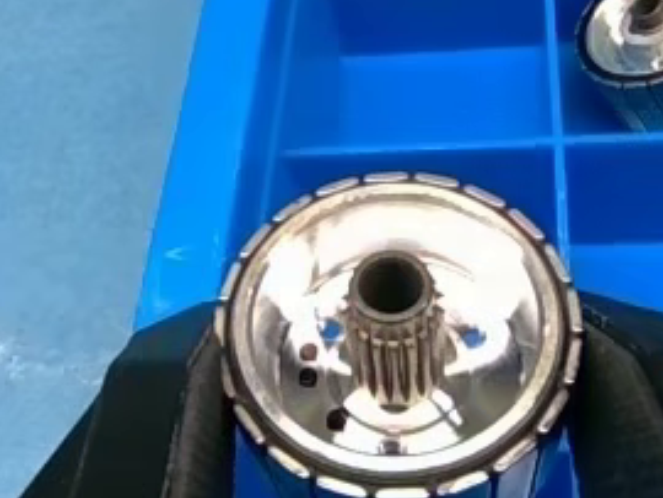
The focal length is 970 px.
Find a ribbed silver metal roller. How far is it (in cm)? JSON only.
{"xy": [401, 322], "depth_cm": 9.0}
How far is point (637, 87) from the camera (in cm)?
19.4
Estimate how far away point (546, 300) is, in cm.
9.6
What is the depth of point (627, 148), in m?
0.18
